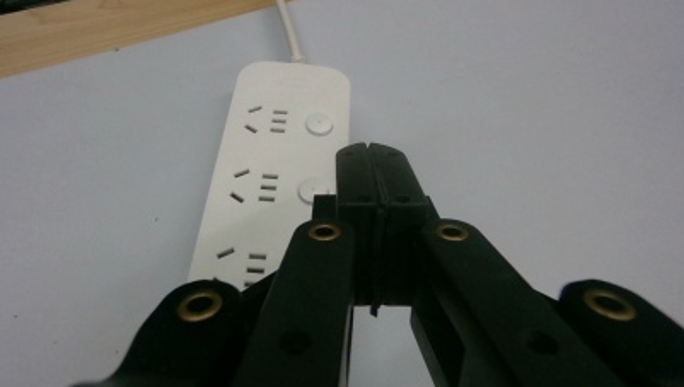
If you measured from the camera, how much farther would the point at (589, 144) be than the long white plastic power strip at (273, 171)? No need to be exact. About 7 cm
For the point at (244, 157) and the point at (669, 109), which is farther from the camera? The point at (669, 109)
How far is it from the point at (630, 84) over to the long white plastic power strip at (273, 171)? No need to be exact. About 30 cm
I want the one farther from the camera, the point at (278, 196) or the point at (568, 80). The point at (568, 80)
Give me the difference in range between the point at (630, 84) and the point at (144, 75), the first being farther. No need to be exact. About 4 cm
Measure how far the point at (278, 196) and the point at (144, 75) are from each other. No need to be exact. About 15 cm
